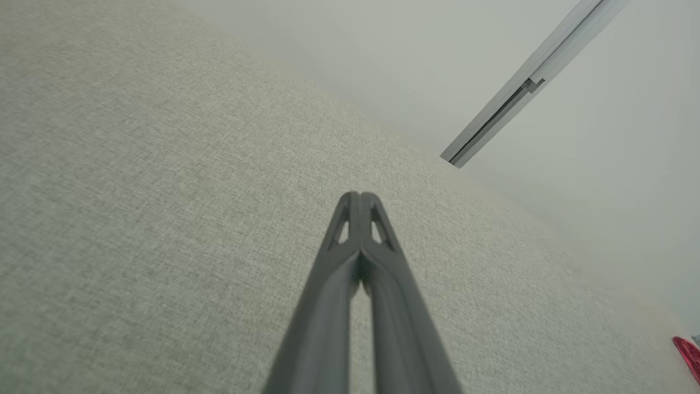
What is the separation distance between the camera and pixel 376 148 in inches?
13.40

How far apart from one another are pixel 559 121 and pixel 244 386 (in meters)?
0.755

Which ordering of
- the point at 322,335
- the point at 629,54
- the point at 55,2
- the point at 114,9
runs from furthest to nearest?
the point at 629,54
the point at 114,9
the point at 55,2
the point at 322,335

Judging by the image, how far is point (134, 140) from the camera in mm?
198

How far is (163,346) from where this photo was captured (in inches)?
5.59

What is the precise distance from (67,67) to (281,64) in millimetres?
215

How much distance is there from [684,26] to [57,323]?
35.31 inches

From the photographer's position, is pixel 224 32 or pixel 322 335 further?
pixel 224 32

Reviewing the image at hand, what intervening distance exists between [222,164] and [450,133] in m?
0.603

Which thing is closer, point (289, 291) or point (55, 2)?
point (289, 291)

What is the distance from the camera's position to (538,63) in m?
0.596

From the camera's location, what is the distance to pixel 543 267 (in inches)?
13.17

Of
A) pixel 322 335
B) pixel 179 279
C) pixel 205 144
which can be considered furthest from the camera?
pixel 205 144

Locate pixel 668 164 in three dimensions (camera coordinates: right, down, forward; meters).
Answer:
(0.727, -0.071, 0.665)

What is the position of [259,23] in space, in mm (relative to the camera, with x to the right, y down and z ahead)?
(-187, -360, 647)

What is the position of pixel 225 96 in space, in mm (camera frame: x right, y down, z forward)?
(-105, -86, 273)

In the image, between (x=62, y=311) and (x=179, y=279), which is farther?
(x=179, y=279)

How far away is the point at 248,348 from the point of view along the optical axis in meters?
0.156

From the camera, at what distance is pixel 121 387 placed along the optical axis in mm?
128

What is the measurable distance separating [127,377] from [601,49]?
79.5 cm

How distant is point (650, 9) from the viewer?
0.504 meters

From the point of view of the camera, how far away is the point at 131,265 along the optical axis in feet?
0.509

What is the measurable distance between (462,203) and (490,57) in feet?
1.365
